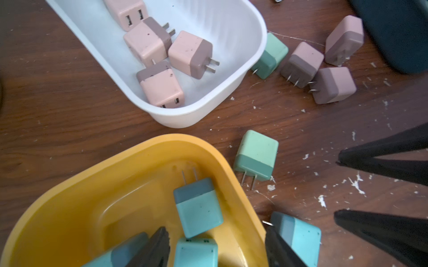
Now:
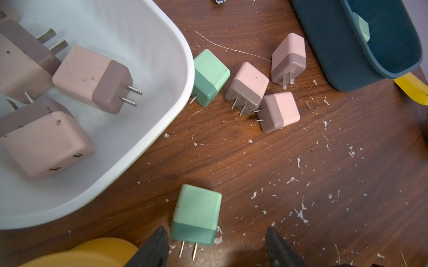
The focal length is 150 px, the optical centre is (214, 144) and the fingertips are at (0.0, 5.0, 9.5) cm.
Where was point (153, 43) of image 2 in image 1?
[232, 26]
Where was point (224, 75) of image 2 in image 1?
[283, 51]
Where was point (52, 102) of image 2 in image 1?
[168, 63]
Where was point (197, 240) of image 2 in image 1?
[257, 172]
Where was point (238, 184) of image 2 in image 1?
[290, 144]
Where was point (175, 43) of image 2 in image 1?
[252, 19]
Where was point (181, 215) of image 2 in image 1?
[246, 150]
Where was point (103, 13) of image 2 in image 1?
[195, 10]
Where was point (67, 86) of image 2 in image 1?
[176, 55]
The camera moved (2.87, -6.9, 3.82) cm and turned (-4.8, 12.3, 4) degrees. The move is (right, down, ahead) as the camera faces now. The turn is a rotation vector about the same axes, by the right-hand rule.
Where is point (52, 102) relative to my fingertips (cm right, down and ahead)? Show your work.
Same point in image 1: (168, 63)
Lens distortion: small
Without the rotation = (168, 63) rotated by (4.8, -12.3, -4) degrees = (119, 41)
Disparity in x = 119 - 52 = 67 px
Pixels from centre = 119 - 214 = -95 px
Depth = (focal length * move right - pixels from centre * move ahead) / disparity = (150 * 2.87 - (-95) * 3.82) / 67 = (430.5 - (-362.9)) / 67 = 793.4 / 67 = 11.8 cm
Right of the camera = (x - centre x) * depth / focal length = (52 - 214) * 11.8 / 150 = -12.7 cm
Down from the camera = (y - centre y) * depth / focal length = (102 - 144) * 11.8 / 150 = -3.3 cm
Offset = (right, down, depth) - fingertips = (-12.7, -3.3, 11.8) - (0.0, 5.0, 9.5) = (-12.7, -8.3, 2.3) cm
Between the fingers? no
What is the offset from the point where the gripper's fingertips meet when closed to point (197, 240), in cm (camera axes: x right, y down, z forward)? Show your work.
Same point in image 1: (257, 172)
Lens distortion: small
Without the rotation = (257, 172) rotated by (4.8, -12.3, -4) degrees = (225, 157)
Disparity in y = 157 - 240 = -83 px
Pixels from centre = 157 - 144 = 13 px
Depth = (focal length * move down - pixels from centre * move ahead) / disparity = (150 * (-6.9) - 13 * 3.82) / (-83) = (-1035 - 49.66) / (-83) = -1084.66 / (-83) = 13.1 cm
Right of the camera ≈ -1.4 cm
Down from the camera ≈ 7.8 cm
Offset = (right, down, depth) - fingertips = (-1.4, 7.8, 13.1) - (0.0, 5.0, 9.5) = (-1.4, 2.8, 3.6) cm
Between the fingers? no
